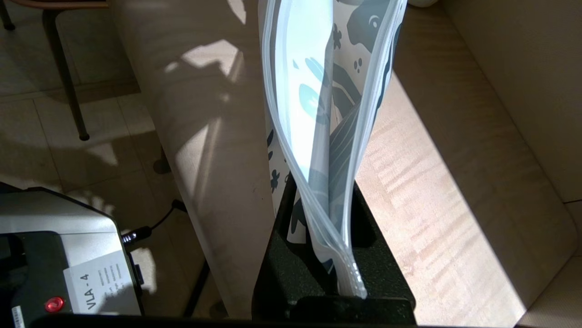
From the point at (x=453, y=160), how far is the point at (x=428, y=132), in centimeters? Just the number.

3.7

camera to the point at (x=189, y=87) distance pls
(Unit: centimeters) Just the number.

19.9

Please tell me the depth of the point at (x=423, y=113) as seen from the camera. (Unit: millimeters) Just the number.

284

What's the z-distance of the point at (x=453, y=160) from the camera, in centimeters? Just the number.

27.8

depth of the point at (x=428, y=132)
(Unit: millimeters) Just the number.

276

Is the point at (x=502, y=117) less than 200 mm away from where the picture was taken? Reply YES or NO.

NO

